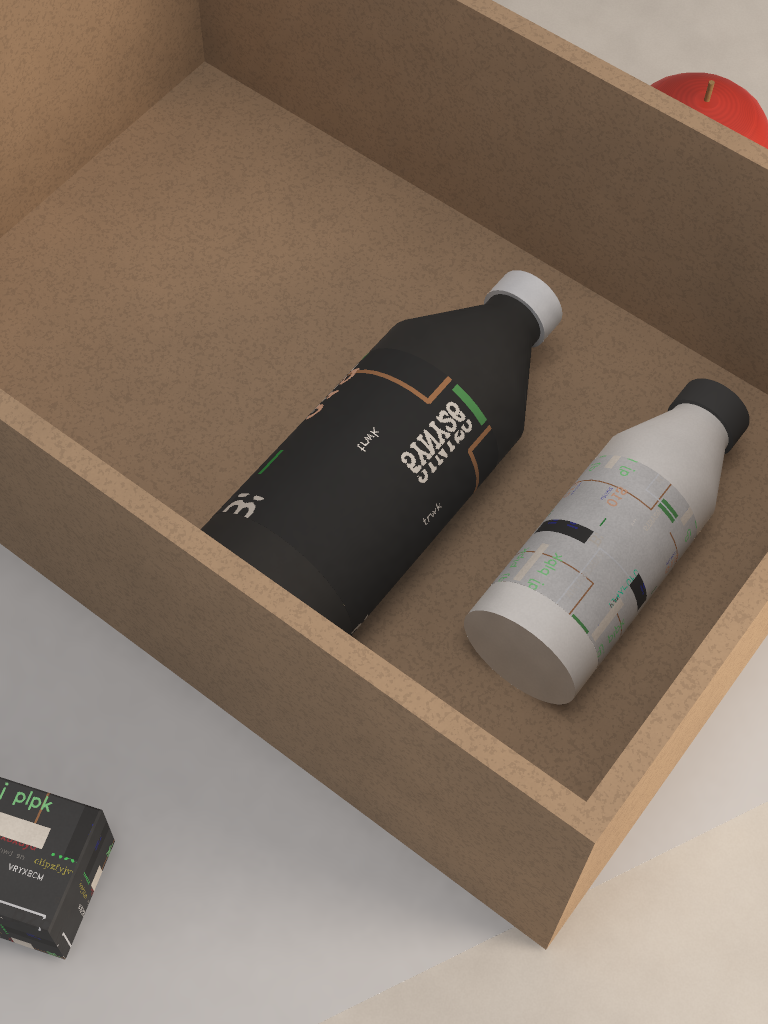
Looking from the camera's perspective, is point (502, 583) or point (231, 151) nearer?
point (502, 583)

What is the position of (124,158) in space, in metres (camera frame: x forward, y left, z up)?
(0.716, 0.120, 0.164)

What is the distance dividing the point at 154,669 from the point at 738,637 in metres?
0.23

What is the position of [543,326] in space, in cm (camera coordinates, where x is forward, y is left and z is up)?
(62.4, -6.4, 7.5)

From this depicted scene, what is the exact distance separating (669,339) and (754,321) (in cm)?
4.9

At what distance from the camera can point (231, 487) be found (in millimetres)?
630

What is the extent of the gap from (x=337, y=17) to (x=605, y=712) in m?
0.31

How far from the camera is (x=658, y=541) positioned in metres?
0.57

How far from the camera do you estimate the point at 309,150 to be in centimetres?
72.1

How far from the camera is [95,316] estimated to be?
671 millimetres

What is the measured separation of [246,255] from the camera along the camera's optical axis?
0.69 m

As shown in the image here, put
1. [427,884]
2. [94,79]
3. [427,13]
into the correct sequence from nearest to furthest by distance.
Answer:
[427,884] < [427,13] < [94,79]

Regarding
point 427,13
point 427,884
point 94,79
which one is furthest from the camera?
point 94,79

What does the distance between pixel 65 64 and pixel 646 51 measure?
28.7cm

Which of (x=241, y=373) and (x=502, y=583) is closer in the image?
(x=502, y=583)

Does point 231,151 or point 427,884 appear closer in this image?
point 427,884

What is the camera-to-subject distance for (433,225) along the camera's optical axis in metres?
0.70

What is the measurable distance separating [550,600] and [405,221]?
227 millimetres

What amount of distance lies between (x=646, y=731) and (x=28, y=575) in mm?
270

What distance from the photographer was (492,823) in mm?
482

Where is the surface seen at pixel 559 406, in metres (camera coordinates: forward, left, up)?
(0.653, -0.074, 0.045)

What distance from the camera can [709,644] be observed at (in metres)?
0.47

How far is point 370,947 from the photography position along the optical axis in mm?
542
